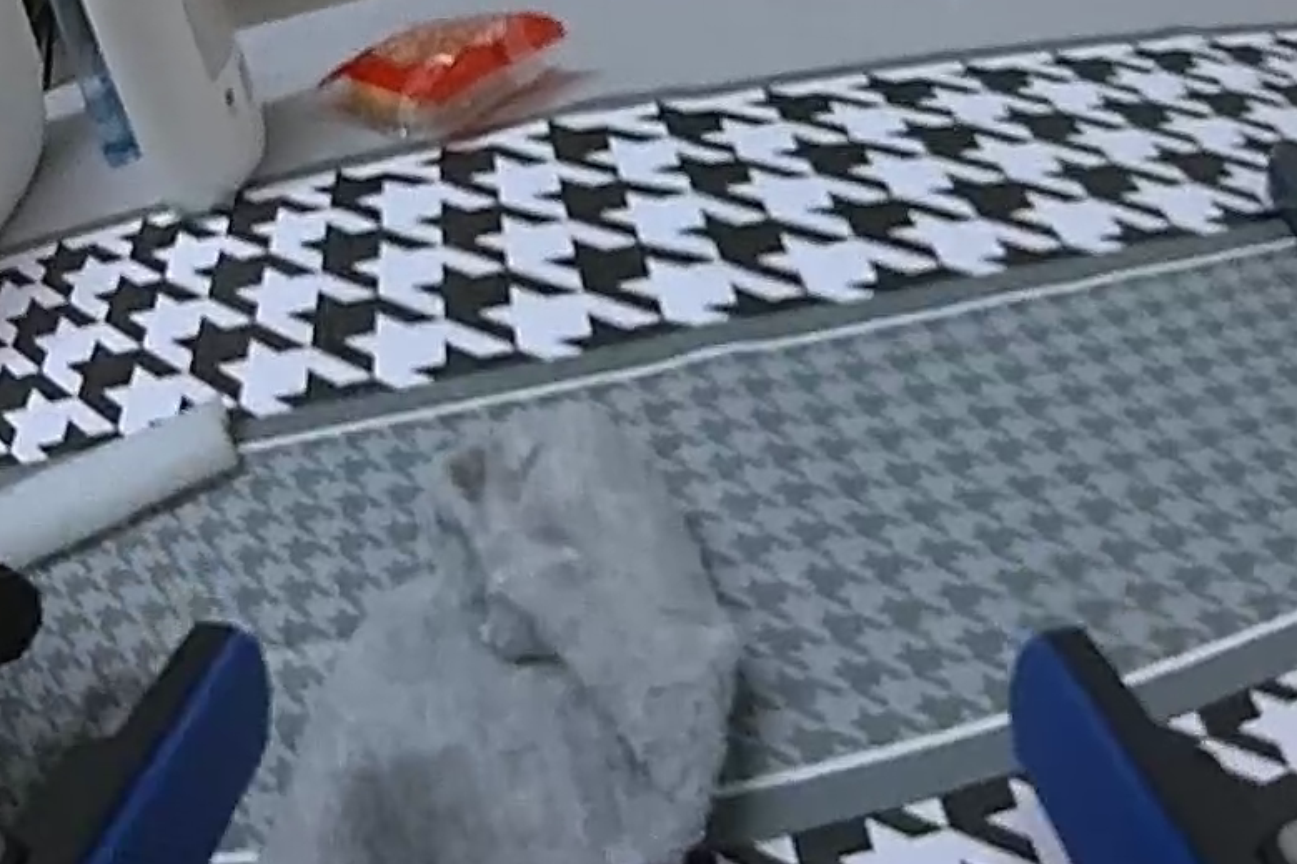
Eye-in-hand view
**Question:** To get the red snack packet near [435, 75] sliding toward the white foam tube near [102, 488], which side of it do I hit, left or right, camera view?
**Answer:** Right

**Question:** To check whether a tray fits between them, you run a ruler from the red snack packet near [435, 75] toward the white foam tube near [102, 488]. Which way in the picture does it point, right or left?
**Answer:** Left

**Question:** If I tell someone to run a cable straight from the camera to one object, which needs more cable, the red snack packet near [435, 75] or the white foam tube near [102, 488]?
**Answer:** The red snack packet

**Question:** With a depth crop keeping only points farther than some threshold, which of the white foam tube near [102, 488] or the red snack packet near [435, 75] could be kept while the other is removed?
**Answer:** The red snack packet

